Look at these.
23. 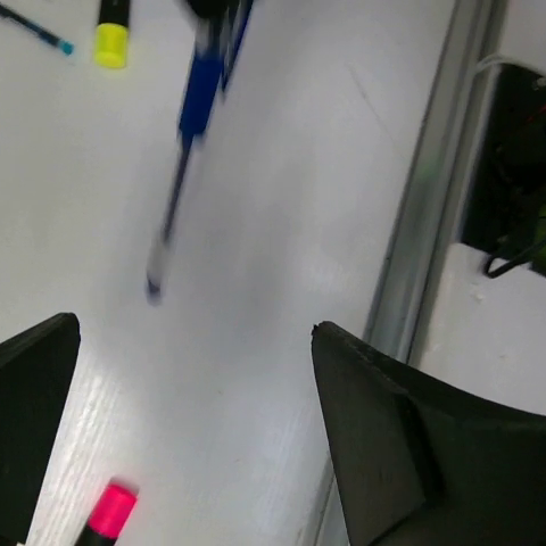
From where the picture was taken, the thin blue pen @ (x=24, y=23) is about 38.5 centimeters away.
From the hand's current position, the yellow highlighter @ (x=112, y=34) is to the left.
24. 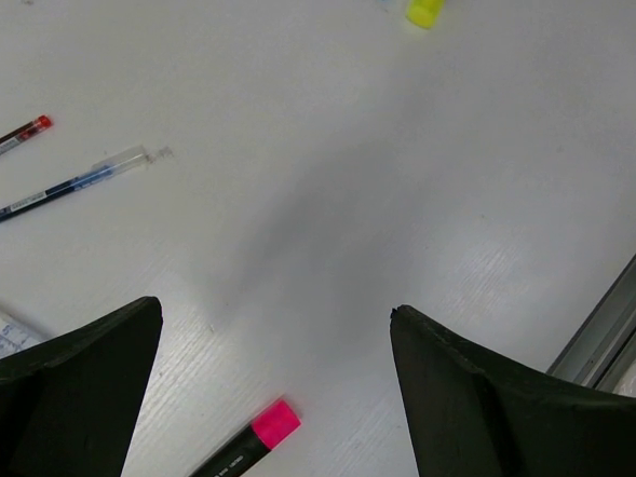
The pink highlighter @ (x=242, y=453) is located 23.6 centimeters from the end effector's fingertips.
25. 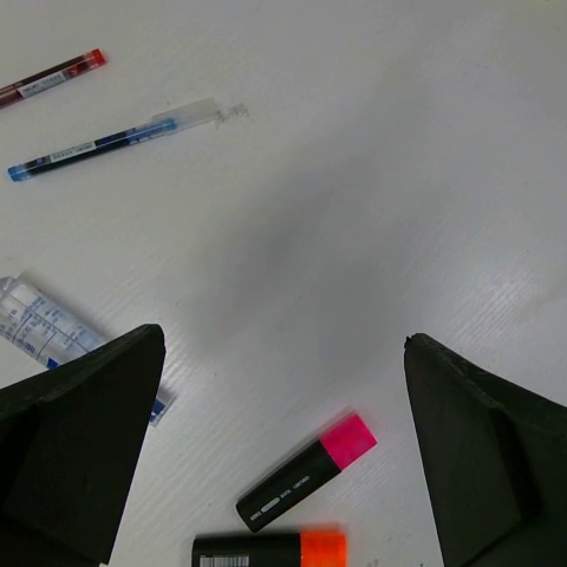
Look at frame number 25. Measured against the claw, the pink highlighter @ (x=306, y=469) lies right.
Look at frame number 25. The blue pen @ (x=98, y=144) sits 23.0 centimeters from the gripper's fingertips.
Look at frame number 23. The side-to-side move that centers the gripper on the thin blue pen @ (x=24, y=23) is 15.9 centimeters left.
